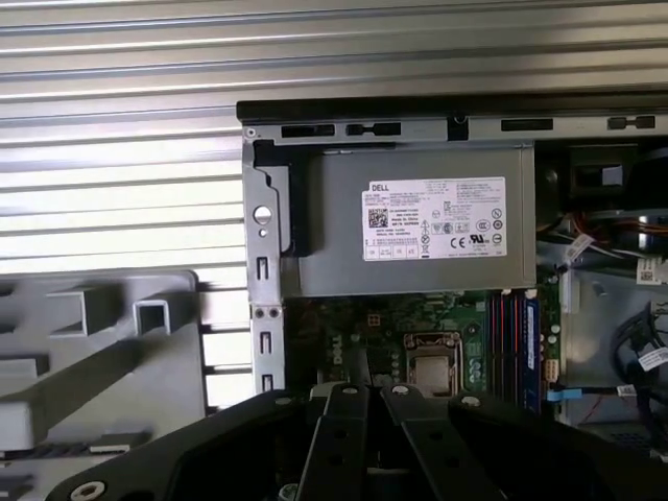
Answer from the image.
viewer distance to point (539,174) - 37.4 cm
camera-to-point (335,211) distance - 22.1 cm
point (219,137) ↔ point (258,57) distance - 7.8 cm
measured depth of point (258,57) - 36.5 cm
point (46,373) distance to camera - 37.7 cm
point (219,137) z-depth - 37.1 cm
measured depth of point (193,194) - 37.5 cm
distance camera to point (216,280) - 38.0 cm
